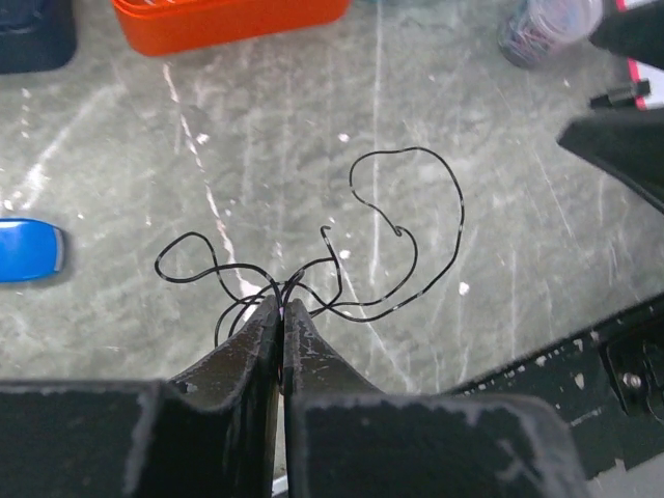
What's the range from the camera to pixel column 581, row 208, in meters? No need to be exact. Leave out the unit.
0.42
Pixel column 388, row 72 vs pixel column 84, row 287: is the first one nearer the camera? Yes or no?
no
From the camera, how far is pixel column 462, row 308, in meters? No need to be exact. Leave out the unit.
0.38
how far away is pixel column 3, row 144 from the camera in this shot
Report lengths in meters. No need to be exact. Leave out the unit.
0.30
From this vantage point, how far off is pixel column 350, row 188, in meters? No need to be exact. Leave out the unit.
0.36
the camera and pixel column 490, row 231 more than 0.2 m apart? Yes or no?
yes
